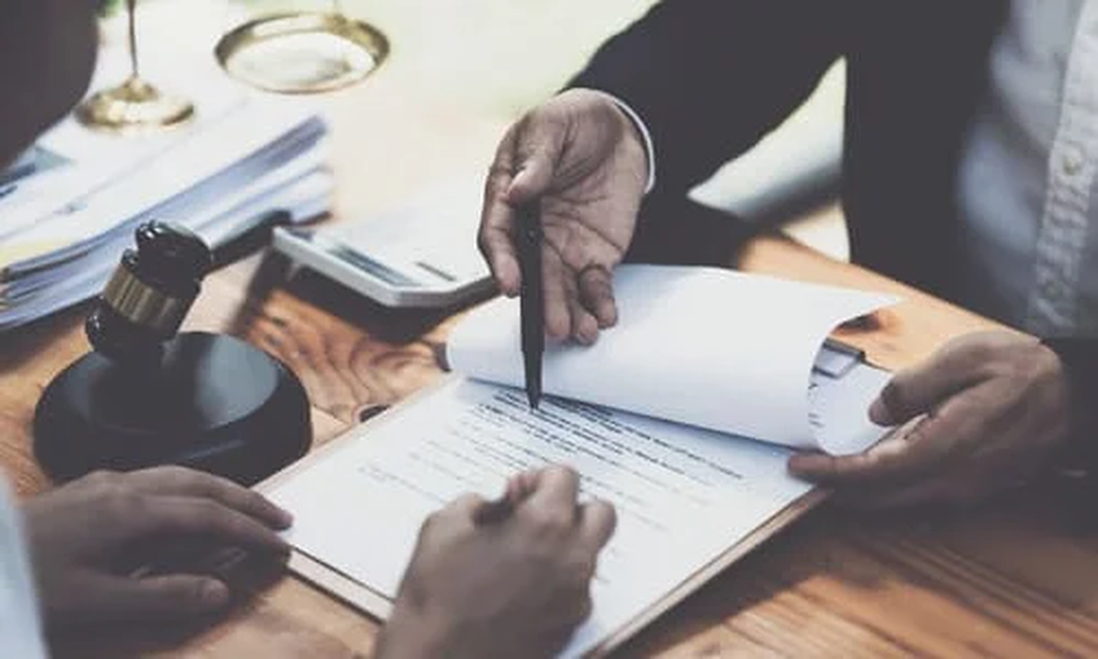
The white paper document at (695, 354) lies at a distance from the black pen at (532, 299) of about 0.3ft.
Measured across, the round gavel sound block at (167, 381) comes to 0.4ft.
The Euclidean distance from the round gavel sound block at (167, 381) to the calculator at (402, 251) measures 0.6ft.
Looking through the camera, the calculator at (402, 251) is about 4.8ft away.
